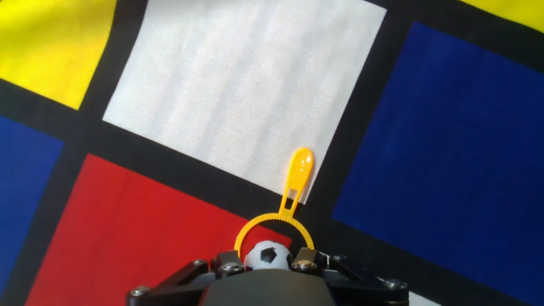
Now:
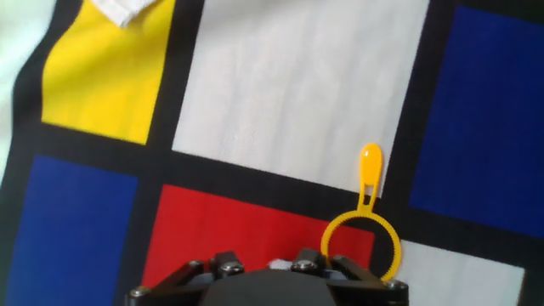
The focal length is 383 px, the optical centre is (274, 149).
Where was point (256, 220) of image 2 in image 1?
[175, 206]
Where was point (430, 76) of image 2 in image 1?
[375, 87]
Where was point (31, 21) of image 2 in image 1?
out of view
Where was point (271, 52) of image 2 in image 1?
[218, 38]
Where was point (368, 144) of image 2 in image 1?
[301, 147]
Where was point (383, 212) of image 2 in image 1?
[303, 219]
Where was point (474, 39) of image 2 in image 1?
[426, 57]
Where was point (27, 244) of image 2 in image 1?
out of view
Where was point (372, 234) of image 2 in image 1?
[289, 239]
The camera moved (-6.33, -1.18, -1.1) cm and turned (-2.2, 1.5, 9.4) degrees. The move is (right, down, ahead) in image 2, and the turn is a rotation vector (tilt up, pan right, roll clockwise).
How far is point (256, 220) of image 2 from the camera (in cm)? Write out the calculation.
In image 1: (175, 206)
Lens distortion: small
With the camera's turn undone = (175, 206) rotated by (2.2, -1.5, -9.4) degrees = (174, 208)
Disparity in x = 174 − 256 = -82 px
Pixels from centre = 174 − 274 = -100 px
Depth = (focal length × move right − pixels from centre × move ahead) / disparity = (383 × (-6.33) − (-100) × (-1.1)) / (-82) = (-2424.39 − 110) / (-82) = -2534.39 / (-82) = 30.9 cm
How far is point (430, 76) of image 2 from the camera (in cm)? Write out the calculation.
In image 1: (375, 87)
Lens distortion: small
With the camera's turn undone = (375, 87) rotated by (2.2, -1.5, -9.4) degrees = (352, 57)
Disparity in x = 352 − 430 = -78 px
Pixels from centre = 352 − 274 = 78 px
Depth = (focal length × move right − pixels from centre × move ahead) / disparity = (383 × (-6.33) − 78 × (-1.1)) / (-78) = (-2424.39 − (-85.8)) / (-78) = -2338.59 / (-78) = 30.0 cm
